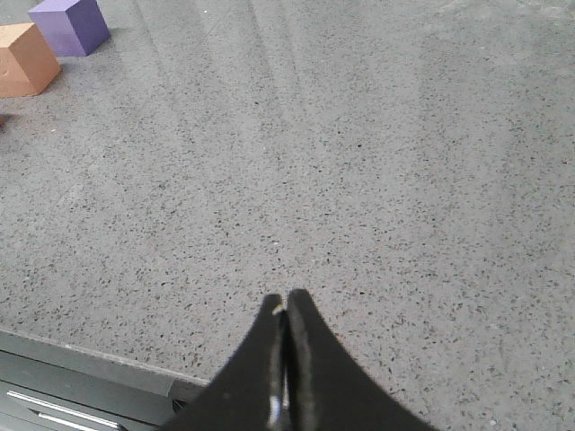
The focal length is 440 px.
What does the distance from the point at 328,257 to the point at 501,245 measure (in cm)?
10.9

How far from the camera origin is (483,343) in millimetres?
238

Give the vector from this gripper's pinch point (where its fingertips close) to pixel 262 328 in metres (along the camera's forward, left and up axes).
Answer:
(-0.024, 0.008, 0.006)

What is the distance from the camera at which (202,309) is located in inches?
10.99

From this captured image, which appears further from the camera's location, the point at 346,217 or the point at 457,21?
the point at 457,21

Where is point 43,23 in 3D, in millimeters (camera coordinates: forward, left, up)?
(571, 308, 232)

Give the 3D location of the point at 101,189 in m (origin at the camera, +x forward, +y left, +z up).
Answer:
(0.380, 0.157, 0.013)

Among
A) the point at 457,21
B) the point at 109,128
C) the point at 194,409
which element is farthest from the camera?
the point at 457,21

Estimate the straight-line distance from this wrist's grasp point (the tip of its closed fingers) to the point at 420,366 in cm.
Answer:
14.6

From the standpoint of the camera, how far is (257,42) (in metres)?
0.541

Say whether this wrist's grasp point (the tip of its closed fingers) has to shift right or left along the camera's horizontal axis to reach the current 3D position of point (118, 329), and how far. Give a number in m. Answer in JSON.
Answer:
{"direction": "left", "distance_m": 0.107}

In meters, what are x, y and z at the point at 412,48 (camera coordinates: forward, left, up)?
(0.477, -0.137, 0.168)

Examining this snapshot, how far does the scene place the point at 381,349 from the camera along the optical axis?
24.4 cm

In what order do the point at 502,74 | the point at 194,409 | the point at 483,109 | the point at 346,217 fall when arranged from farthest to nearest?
the point at 502,74
the point at 483,109
the point at 346,217
the point at 194,409

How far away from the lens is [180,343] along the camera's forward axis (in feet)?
0.868

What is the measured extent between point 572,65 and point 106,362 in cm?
45.5

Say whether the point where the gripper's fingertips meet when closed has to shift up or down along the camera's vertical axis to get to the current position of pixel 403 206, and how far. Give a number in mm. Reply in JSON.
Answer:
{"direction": "up", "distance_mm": 31}

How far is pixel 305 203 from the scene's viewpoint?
1.093ft

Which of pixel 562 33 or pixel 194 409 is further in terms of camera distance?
pixel 562 33

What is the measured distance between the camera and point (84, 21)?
22.65 inches

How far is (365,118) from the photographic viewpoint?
1.304 ft

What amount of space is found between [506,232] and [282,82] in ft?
0.894

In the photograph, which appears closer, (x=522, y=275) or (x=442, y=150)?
(x=522, y=275)

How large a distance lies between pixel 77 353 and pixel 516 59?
0.447 meters

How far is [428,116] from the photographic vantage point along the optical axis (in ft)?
1.270

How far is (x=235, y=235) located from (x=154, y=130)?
17.5 cm

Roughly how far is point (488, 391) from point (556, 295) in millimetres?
74
